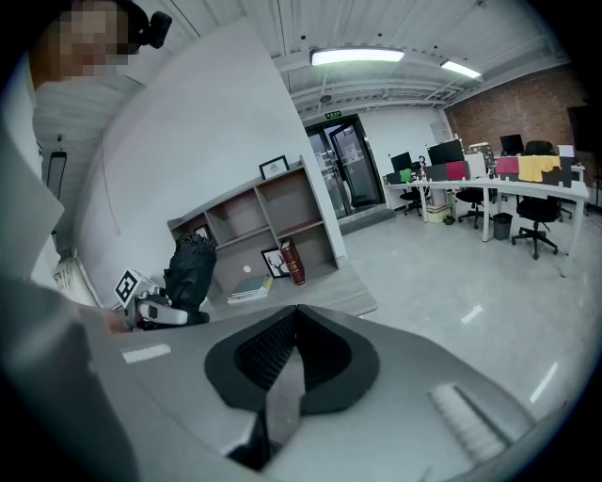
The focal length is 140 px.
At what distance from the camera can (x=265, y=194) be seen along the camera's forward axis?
793 millimetres

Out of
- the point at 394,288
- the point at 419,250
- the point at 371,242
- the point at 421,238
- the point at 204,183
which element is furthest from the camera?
the point at 371,242

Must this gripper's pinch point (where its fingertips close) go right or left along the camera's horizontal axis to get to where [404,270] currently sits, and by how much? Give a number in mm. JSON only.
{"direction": "right", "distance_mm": 1318}

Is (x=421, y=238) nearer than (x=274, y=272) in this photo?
No

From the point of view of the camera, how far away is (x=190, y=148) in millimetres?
713

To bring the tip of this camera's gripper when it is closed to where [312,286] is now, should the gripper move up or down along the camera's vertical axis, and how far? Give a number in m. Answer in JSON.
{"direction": "down", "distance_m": 0.202}

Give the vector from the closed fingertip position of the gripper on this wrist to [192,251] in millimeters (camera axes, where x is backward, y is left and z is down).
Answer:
(-120, 189, -26)

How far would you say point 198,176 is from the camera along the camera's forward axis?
76.4cm

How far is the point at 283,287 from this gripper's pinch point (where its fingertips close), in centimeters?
73.1

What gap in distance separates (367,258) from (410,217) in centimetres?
190.1

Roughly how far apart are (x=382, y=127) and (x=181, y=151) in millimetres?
4377

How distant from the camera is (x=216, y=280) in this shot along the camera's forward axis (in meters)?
0.965

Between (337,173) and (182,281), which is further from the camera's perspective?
(337,173)

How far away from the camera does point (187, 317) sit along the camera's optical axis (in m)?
0.195

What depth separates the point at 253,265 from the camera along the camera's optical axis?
3.038 feet

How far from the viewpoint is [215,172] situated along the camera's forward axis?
761mm

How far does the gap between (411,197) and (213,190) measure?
378.8 cm

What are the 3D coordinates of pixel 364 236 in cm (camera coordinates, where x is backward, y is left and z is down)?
(-285.6, -141.0, -0.7)

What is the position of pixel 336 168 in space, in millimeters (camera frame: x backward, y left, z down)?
(-3377, -978, -1778)

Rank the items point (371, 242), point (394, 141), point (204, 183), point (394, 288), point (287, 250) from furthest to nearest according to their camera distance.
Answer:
1. point (394, 141)
2. point (371, 242)
3. point (394, 288)
4. point (204, 183)
5. point (287, 250)

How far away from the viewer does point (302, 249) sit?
885mm

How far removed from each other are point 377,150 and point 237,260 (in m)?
4.075

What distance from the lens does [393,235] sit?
7.909ft

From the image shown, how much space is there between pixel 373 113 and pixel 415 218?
2.946 metres

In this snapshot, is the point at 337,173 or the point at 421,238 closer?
the point at 421,238

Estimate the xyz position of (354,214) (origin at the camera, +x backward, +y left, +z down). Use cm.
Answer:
(-355.0, -146.6, -60.1)

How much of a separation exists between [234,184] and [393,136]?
433.6 centimetres
